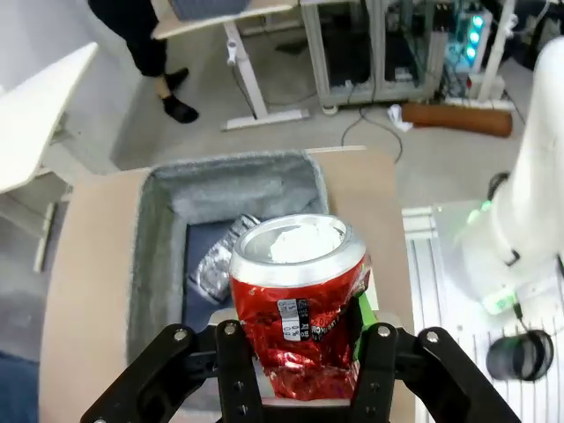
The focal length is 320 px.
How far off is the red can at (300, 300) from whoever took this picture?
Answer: about 9.8 cm
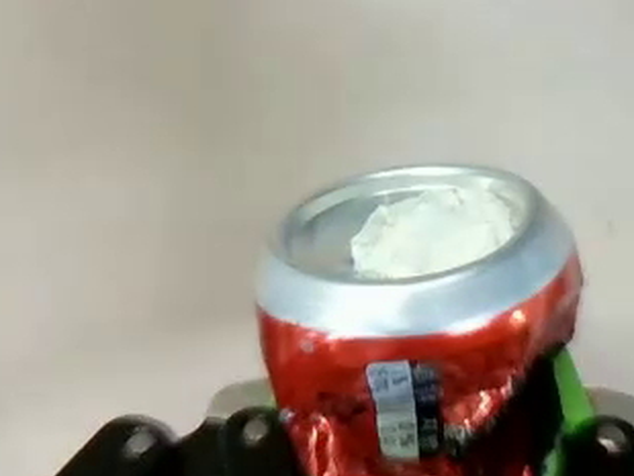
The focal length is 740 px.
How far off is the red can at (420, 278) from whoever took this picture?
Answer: about 10.6 cm
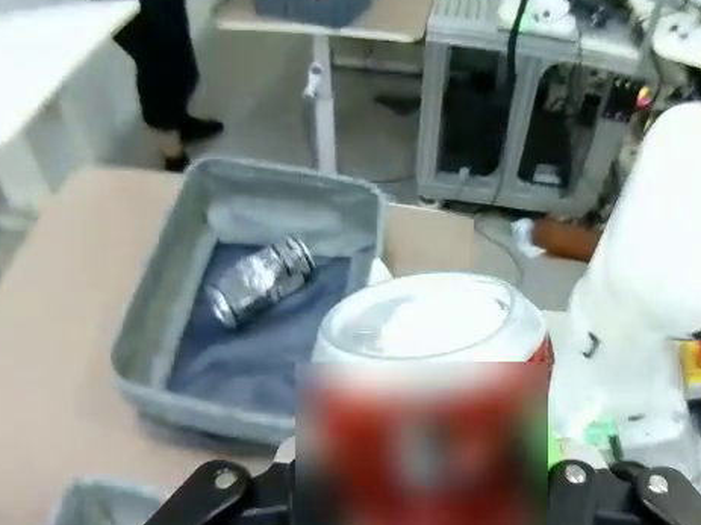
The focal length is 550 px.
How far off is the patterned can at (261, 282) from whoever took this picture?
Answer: about 57.1 cm
